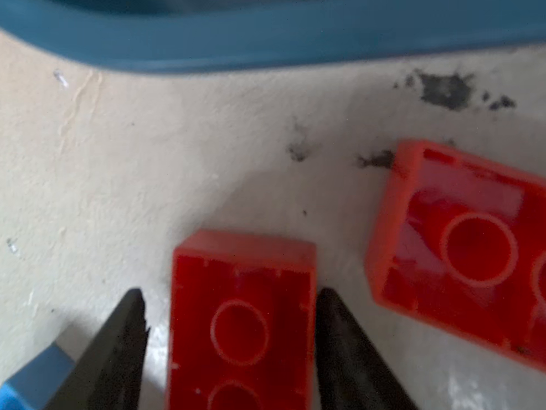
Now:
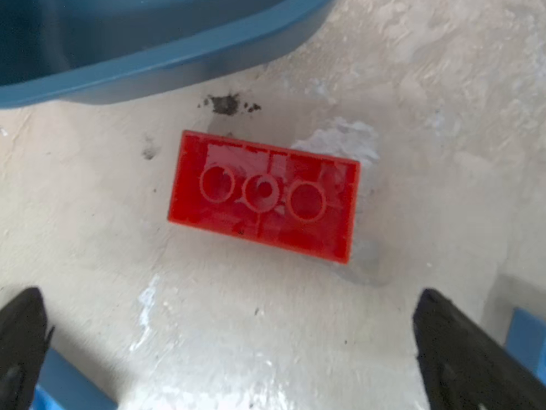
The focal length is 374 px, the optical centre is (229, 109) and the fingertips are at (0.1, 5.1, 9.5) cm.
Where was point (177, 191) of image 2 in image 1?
[391, 248]
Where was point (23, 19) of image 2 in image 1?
out of view
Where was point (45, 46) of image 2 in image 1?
out of view
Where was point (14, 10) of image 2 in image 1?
out of view
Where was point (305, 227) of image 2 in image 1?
out of view
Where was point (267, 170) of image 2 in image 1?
out of view
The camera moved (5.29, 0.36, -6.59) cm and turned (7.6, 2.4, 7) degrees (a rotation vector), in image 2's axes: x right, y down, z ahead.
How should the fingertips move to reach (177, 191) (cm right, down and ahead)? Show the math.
Same point in image 1: (391, 248)
Lens distortion: small
Corrected for the turn = (391, 248) rotated by (-7.6, -2.4, -7) degrees = (401, 283)
Disparity in x = 401 - 177 = 224 px
Pixels from centre = 401 - 229 = 172 px
Depth = (focal length * move right - pixels from centre * move ahead) / disparity = (374 * 5.29 - 172 * (-6.59)) / 224 = (1978.46 - (-1133.48)) / 224 = 3111.94 / 224 = 13.9 cm
Right of the camera: about -1.9 cm
Down from the camera: about 2.9 cm
From the fingertips = (right, down, depth) - fingertips = (-1.9, 2.9, 13.9) - (0.1, 5.1, 9.5) = (-2.0, -2.2, 4.4) cm
Between the fingers? no
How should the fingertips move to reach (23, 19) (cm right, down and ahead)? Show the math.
Same point in image 1: out of view, so can't triangulate
Depth: about 17.0 cm
Right of the camera: about -9.4 cm
Down from the camera: about -3.8 cm
From the fingertips = (right, down, depth) - fingertips = (-9.4, -3.8, 17.0) - (0.1, 5.1, 9.5) = (-9.5, -8.9, 7.5) cm
Between the fingers? no
